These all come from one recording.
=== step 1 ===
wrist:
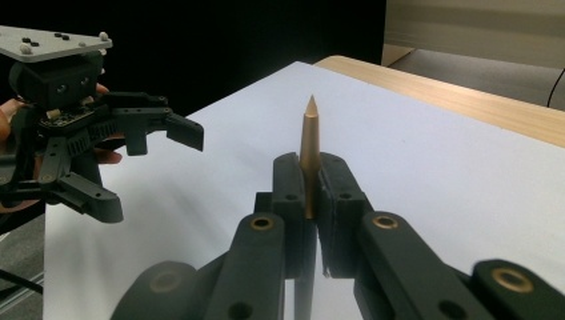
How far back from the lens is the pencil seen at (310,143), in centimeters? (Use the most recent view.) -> About 9.5 cm
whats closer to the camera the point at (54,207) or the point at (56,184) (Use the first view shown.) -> The point at (56,184)
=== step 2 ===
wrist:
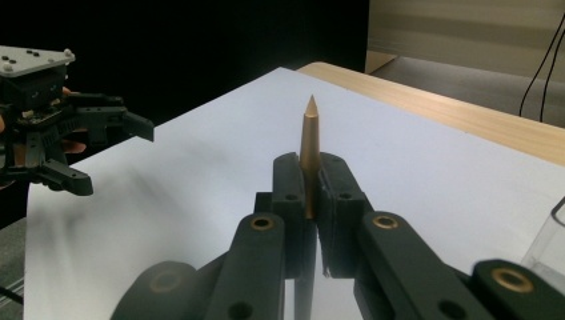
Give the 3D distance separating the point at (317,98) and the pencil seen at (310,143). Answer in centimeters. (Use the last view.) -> About 41.9 cm
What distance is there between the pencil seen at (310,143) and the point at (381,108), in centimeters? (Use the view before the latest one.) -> About 35.7 cm
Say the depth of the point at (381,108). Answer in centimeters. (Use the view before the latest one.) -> About 41.7 cm
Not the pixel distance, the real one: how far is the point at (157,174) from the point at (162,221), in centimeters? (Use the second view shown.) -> About 9.8 cm
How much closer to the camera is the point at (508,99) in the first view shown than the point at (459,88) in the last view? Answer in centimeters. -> 123.0 cm
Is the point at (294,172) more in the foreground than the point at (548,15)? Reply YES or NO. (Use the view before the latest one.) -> YES
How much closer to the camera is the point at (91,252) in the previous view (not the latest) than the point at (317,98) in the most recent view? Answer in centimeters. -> 17.9 cm
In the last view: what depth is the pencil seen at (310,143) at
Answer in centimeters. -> About 9.4 cm
